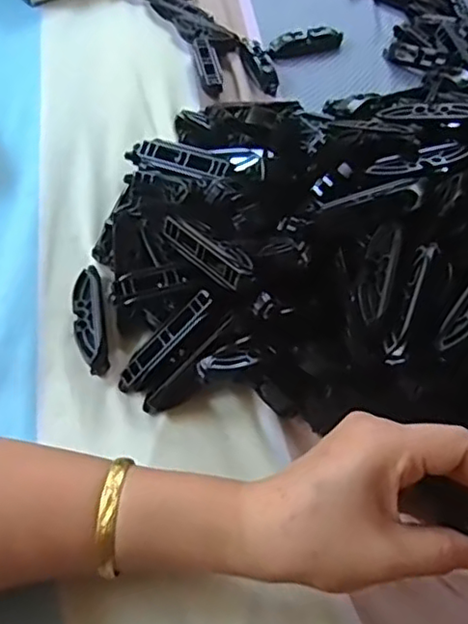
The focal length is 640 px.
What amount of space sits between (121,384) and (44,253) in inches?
4.87

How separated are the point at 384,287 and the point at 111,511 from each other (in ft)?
0.611

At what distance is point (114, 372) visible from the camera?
0.400 meters

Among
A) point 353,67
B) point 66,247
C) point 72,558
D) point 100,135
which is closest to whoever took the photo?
point 72,558

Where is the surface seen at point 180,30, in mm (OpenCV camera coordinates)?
(-53, -283, 628)

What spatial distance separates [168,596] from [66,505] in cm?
8.1

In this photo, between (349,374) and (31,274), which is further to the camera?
(31,274)

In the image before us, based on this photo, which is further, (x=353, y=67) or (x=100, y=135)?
(x=353, y=67)

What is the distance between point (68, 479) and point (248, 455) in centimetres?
11.6

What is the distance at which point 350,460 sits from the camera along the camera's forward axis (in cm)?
27.4

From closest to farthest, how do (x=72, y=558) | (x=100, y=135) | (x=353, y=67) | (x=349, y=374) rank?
(x=72, y=558), (x=349, y=374), (x=100, y=135), (x=353, y=67)

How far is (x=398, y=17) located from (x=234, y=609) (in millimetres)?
615

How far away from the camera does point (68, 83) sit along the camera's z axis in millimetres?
570

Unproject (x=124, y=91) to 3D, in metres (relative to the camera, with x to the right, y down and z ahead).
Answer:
(-0.098, -0.200, 0.565)

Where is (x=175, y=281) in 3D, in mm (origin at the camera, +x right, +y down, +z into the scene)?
(-36, -19, 384)

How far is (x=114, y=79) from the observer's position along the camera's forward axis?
0.576 meters

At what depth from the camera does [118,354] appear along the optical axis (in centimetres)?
40.8

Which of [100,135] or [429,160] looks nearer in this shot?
[429,160]

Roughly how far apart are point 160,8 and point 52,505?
55.3 cm

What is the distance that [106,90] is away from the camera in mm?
566

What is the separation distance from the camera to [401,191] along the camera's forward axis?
1.245 ft

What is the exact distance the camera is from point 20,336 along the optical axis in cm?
40.9

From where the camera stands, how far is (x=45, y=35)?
0.626 m
